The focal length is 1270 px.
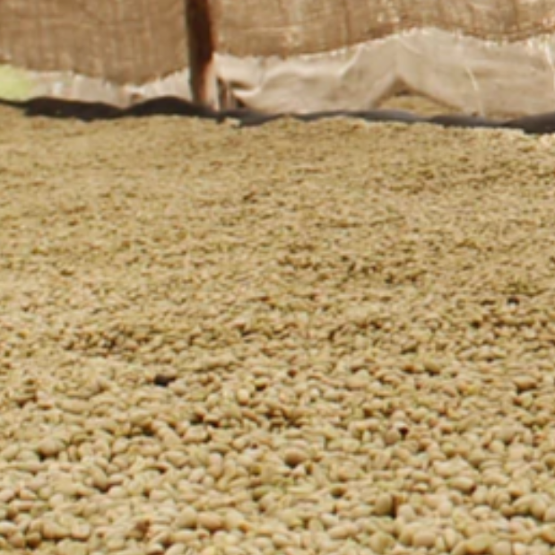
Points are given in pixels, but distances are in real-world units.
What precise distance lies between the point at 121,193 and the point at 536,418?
74.6 inches

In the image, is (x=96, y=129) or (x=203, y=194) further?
(x=96, y=129)

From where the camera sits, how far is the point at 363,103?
4990 mm

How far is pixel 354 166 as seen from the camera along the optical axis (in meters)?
3.47

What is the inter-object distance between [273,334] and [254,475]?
0.53 m

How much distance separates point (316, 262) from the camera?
2.56 metres

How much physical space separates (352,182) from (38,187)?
0.97m

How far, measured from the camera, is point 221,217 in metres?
3.04

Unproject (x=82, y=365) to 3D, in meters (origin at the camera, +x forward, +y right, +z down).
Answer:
(2.05, -0.32, 0.14)

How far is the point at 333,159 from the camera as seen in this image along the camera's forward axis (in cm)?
361

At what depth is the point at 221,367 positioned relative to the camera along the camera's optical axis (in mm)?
2014

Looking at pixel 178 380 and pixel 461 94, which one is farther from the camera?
pixel 461 94

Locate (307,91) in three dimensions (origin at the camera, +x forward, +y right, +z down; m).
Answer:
(5.25, 0.13, -0.77)

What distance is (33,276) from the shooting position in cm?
264

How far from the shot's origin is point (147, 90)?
6236 millimetres

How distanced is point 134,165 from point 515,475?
2.50 meters

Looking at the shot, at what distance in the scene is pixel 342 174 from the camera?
11.2 feet

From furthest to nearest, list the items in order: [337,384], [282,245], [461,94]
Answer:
[461,94] > [282,245] > [337,384]

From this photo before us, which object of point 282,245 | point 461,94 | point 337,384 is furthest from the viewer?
point 461,94

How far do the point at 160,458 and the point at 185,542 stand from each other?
25 centimetres

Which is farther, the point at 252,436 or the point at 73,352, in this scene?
the point at 73,352

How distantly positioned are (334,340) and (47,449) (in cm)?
58

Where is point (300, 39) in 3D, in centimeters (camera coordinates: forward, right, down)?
(511, 10, -96)
